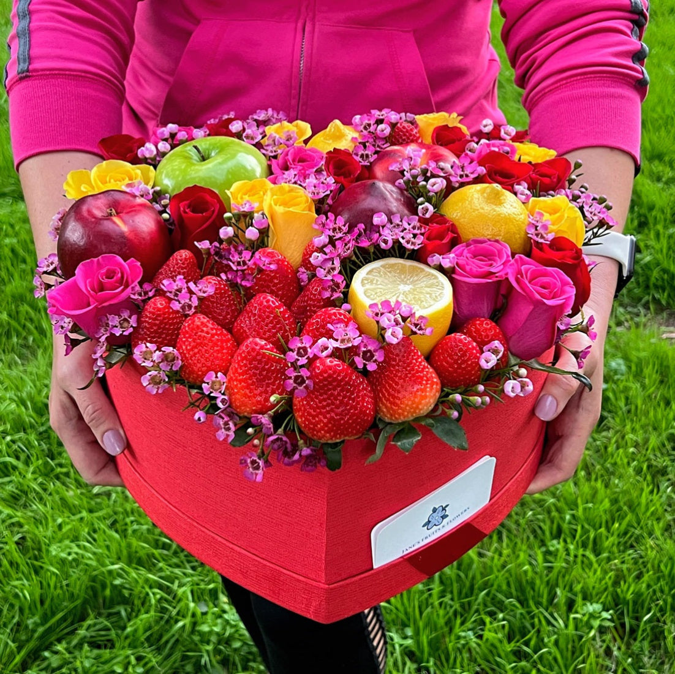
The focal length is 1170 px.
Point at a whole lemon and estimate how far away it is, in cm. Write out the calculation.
Position in the image: (489, 215)
Opposite edges: (448, 197), (530, 239)
Apparent span = sqrt((530 - 448)^2 + (239 - 197)^2) = 92 px
Real span: about 5.6 cm
Distance = focal length * real span / apparent span = 1170 * 5.6 / 92 = 71.2 cm
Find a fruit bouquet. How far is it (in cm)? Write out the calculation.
Position in the image: (326, 276)
Opposite edges: (35, 279), (590, 268)
Apparent span = sqrt((590 - 35)^2 + (279 - 268)^2) = 555 px
Real span: about 32.8 cm
Distance = focal length * real span / apparent span = 1170 * 32.8 / 555 = 69.1 cm
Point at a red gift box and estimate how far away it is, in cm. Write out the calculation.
Position in the image: (312, 507)
Opposite edges: (130, 490), (514, 503)
Apparent span = sqrt((514 - 130)^2 + (503 - 490)^2) = 384 px
Real span: about 23.3 cm
Distance = focal length * real span / apparent span = 1170 * 23.3 / 384 = 71.0 cm
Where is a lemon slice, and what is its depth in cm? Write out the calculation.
Position in the image: (406, 291)
Opposite edges: (352, 279), (451, 311)
Apparent span = sqrt((451 - 352)^2 + (311 - 279)^2) = 104 px
Real span: about 6.0 cm
Distance = focal length * real span / apparent span = 1170 * 6.0 / 104 = 67.5 cm
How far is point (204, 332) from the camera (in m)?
0.664
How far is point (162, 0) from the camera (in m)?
0.846
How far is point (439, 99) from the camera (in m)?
0.858
